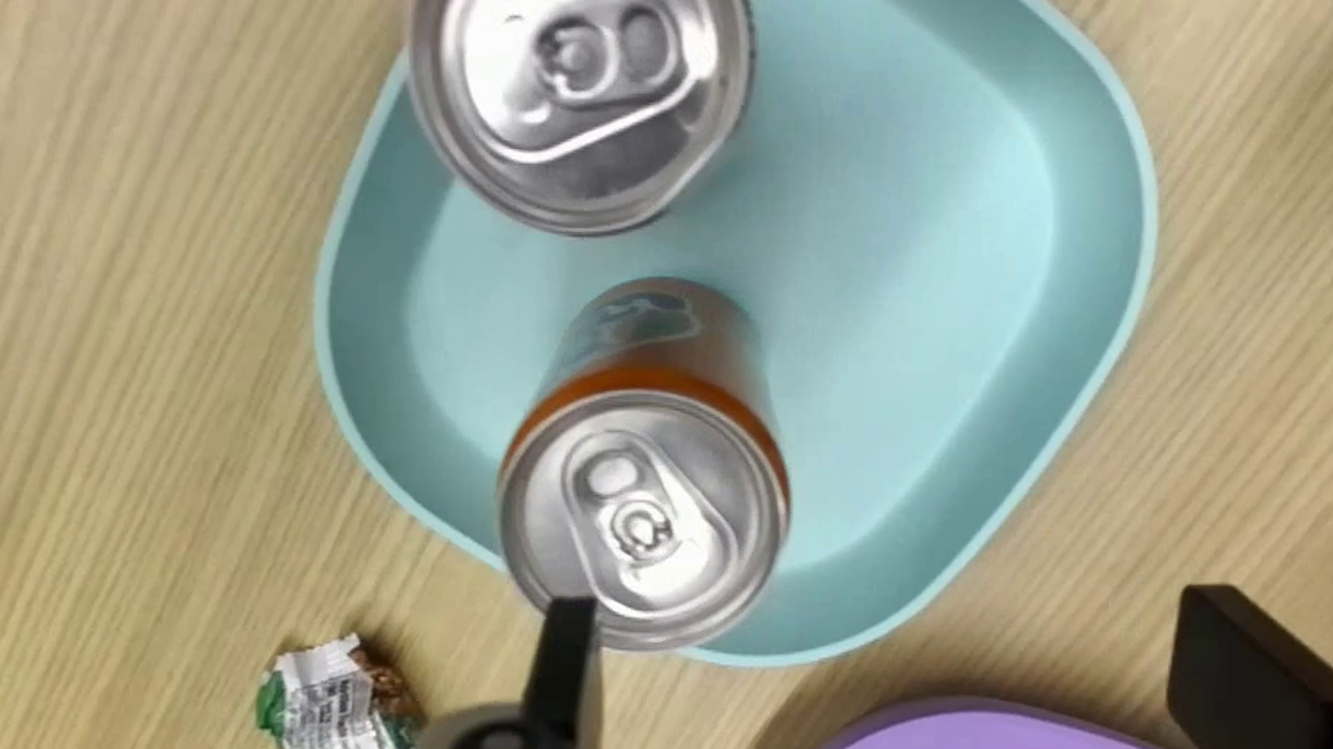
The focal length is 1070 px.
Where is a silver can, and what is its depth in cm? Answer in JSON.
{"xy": [583, 108], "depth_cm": 17.3}
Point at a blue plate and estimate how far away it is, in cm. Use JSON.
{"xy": [926, 248], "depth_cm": 29.2}
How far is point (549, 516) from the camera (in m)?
0.196
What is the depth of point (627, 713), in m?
0.348
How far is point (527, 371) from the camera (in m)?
0.303
